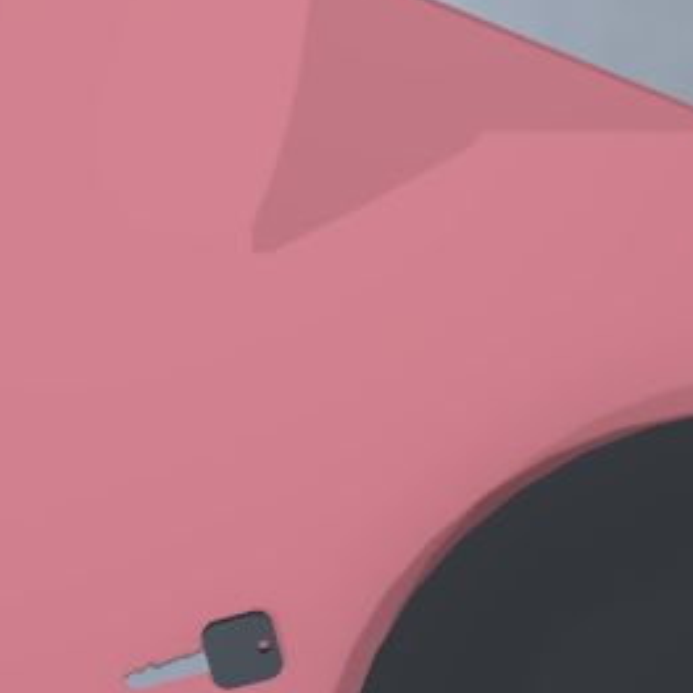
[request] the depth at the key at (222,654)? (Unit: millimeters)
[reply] 287 millimeters
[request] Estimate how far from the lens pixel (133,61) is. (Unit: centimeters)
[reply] 25.5 centimeters
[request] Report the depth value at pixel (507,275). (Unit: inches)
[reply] 11.2 inches
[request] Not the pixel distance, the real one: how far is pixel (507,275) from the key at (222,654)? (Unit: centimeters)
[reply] 13.5 centimeters
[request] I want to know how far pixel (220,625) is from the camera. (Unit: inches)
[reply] 11.2 inches
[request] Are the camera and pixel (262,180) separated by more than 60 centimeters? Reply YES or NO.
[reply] NO
